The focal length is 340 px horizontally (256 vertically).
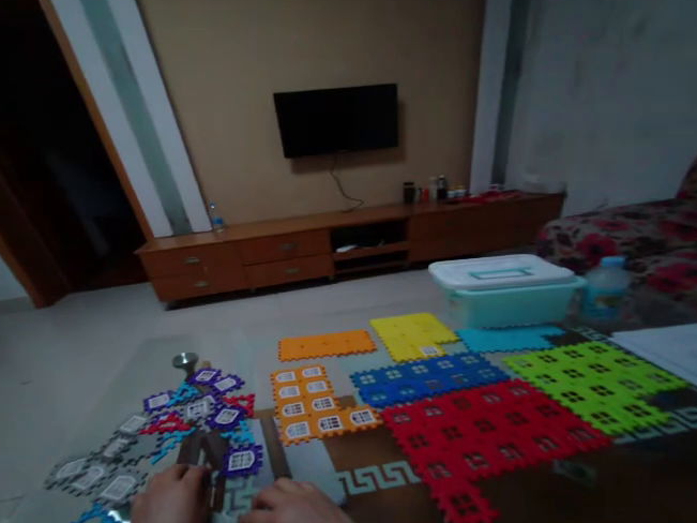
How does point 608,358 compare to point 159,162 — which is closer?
point 608,358

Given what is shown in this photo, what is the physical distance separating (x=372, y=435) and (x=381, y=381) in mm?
307

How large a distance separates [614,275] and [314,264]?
149.2 centimetres

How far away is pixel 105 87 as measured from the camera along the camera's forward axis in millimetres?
1597

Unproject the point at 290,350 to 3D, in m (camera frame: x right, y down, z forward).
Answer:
(-0.121, 0.245, 0.676)

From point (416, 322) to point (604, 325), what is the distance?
1.234ft

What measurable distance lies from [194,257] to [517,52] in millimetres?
2434

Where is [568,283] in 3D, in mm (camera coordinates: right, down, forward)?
(423, 59, 712)

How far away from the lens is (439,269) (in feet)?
2.666

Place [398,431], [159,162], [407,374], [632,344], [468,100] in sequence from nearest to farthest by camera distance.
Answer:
1. [398,431]
2. [407,374]
3. [632,344]
4. [159,162]
5. [468,100]

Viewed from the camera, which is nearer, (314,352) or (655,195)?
(314,352)

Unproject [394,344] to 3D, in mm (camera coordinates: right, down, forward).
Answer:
(92, 224, 680)

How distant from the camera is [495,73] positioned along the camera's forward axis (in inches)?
90.01

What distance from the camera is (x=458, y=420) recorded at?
471 millimetres

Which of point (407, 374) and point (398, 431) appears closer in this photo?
point (398, 431)

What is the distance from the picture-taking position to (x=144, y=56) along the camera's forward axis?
1613mm

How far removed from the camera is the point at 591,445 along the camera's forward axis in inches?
16.54

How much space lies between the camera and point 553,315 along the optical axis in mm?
734

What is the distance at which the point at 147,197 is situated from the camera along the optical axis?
6.217 ft

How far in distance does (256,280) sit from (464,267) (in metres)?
1.412

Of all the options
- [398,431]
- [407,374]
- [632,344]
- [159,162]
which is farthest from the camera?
[159,162]

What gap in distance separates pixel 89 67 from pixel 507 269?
2087 millimetres

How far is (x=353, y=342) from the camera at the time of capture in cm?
70.1
